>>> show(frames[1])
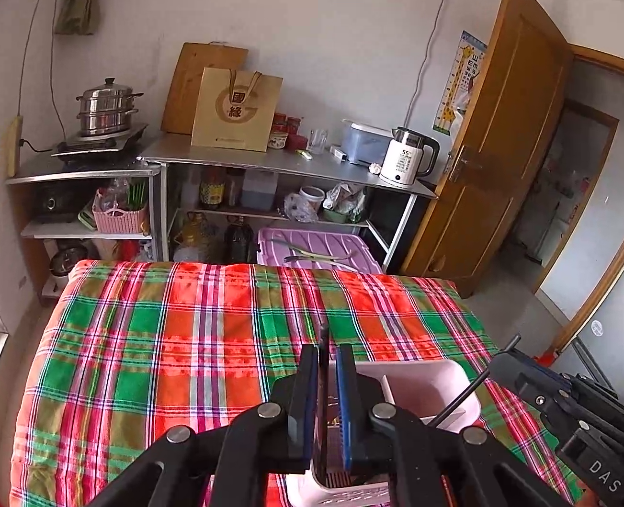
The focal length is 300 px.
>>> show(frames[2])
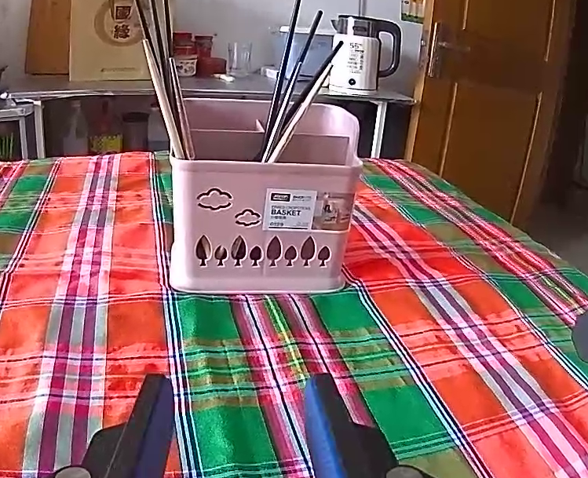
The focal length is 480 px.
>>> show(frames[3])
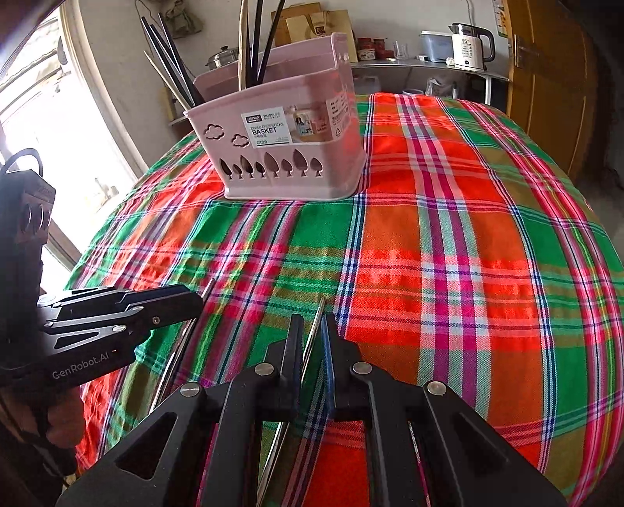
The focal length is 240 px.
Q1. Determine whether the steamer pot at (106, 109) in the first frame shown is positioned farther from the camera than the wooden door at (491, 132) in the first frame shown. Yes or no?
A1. No

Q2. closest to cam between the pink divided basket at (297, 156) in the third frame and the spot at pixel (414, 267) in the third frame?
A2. The spot at pixel (414, 267) in the third frame

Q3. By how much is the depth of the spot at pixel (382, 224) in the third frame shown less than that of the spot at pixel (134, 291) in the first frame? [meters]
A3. 0.223 m

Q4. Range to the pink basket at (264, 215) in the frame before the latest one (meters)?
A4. 0.366 m

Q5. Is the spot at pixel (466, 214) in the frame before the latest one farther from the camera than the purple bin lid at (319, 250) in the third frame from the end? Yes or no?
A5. No

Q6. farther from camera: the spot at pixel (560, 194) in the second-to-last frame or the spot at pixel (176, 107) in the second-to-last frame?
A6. The spot at pixel (560, 194) in the second-to-last frame

